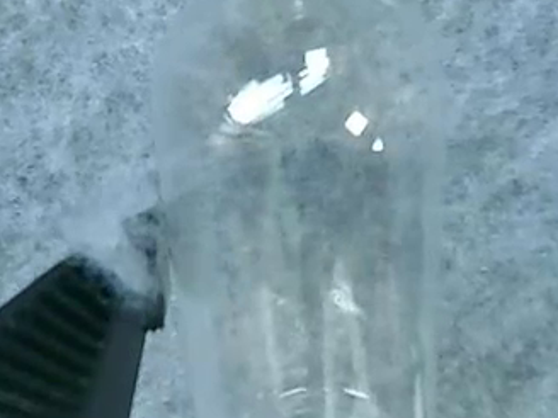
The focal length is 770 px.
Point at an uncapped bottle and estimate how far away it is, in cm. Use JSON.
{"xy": [298, 186], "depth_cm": 12.7}
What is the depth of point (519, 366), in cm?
15.7
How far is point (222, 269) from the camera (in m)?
0.13
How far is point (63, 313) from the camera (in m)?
0.11
